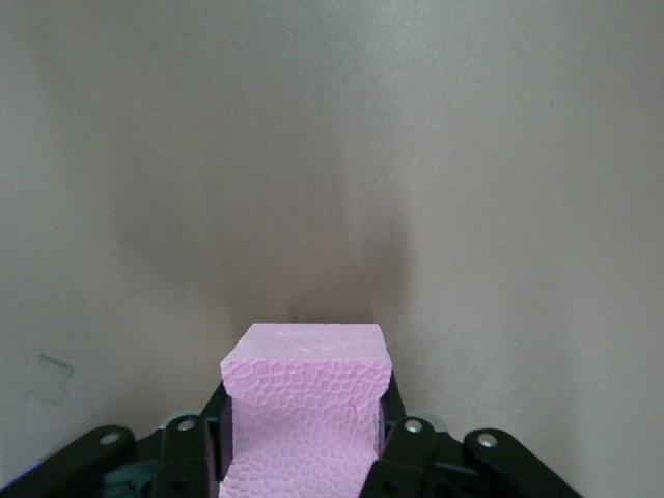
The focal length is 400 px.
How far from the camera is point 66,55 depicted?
20.0 cm

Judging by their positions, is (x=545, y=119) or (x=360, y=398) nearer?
(x=360, y=398)

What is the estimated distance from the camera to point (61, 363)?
0.21m

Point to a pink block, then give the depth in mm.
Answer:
(303,409), 133 mm

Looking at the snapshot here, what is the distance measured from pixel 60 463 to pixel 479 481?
0.10m

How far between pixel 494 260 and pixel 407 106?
0.09 m

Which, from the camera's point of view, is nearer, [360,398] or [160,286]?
[360,398]

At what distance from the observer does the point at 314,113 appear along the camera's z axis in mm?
194

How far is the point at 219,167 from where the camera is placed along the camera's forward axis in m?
0.20

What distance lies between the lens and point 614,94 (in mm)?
185

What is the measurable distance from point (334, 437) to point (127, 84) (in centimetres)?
19.0

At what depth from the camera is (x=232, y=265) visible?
20.3cm

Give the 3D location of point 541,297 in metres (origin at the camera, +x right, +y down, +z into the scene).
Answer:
(0.100, 0.021, 0.195)

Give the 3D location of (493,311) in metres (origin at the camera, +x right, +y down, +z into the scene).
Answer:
(0.077, 0.029, 0.197)

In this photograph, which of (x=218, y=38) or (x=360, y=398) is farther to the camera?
(x=218, y=38)

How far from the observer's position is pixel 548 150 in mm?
189

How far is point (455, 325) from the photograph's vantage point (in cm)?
19.8

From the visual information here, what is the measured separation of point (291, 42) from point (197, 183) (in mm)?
82
